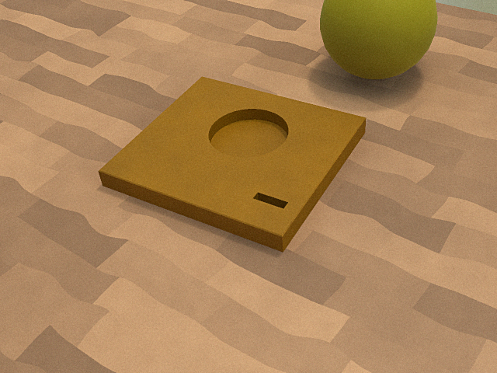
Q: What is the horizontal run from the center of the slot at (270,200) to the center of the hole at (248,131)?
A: 2.2 inches
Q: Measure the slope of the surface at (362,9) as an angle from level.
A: 52 deg
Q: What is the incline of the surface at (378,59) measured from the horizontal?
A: 78 deg
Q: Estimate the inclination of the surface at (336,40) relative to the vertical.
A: 0 deg
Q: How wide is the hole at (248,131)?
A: 1.7 inches
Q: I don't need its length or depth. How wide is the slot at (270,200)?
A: 0.2 inches
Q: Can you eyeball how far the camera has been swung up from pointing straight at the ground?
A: 48 deg
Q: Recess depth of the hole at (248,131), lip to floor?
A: 0.3 inches
